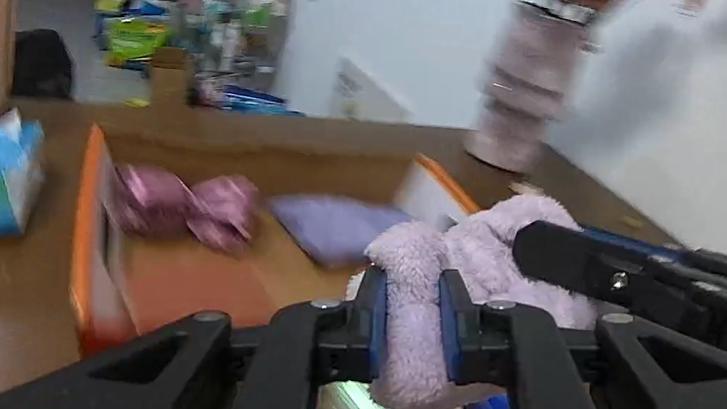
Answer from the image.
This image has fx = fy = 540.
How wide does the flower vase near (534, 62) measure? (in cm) 11.4 centimetres
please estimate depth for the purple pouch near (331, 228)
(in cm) 44.2 centimetres
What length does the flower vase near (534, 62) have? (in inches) 9.3 inches
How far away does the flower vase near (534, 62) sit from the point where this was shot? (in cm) 71.8 centimetres
